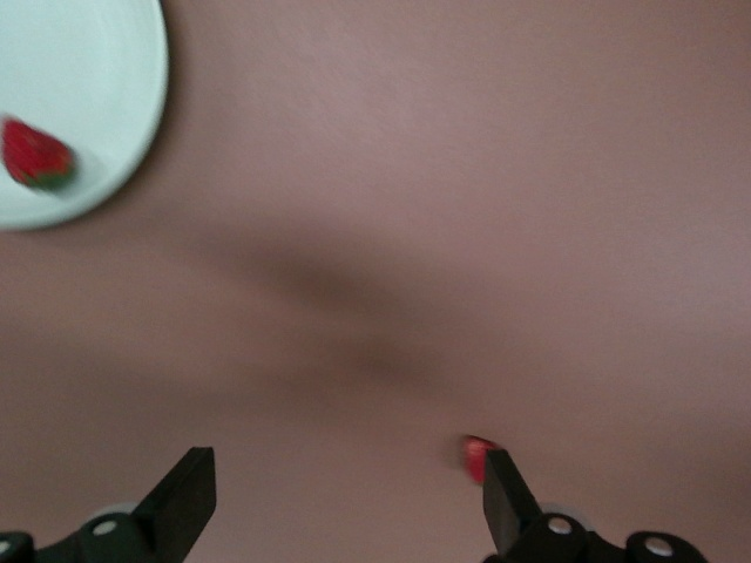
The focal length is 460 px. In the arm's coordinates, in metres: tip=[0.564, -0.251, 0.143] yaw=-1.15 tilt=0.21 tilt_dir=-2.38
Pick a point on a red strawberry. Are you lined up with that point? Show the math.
Red strawberry: at (38, 161)
Going straight down, the gripper lands at: (347, 316)
Gap right in the picture ≈ -0.163 m
Gap up in the picture ≈ 0.106 m
Picture right, in the arm's axes = (cos(yaw), sin(yaw)) = (cos(-1.15), sin(-1.15)) = (0.408, -0.913)
Picture up, in the arm's axes = (-sin(yaw), cos(yaw)) = (0.913, 0.408)
Move = gap right · picture right + gap up · picture up = -0.163 · (0.408, -0.913) + 0.106 · (0.913, 0.408) = (0.030, 0.192) m
Goal = tip + move = (0.564, -0.251) + (0.030, 0.192) = (0.594, -0.059) m
Distance to move = √(0.030² + 0.192²) = 0.194 m
Lined up (within 0.02 m)? 0.194 ≥ 0.02, so no
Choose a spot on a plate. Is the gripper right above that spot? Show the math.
Plate: at (85, 63)
Going straight down, the gripper lands at: (347, 316)
Gap right in the picture ≈ -0.143 m
Gap up in the picture ≈ 0.158 m
Picture right, in the arm's axes = (cos(yaw), sin(yaw)) = (cos(-1.15), sin(-1.15)) = (0.408, -0.913)
Picture up, in the arm's axes = (-sin(yaw), cos(yaw)) = (0.913, 0.408)
Move = gap right · picture right + gap up · picture up = -0.143 · (0.408, -0.913) + 0.158 · (0.913, 0.408) = (0.086, 0.195) m
Goal = tip + move = (0.564, -0.251) + (0.086, 0.195) = (0.650, -0.056) m
Distance to move = √(0.086² + 0.195²) = 0.213 m
Lined up (within 0.02 m)? 0.213 ≥ 0.02, so no
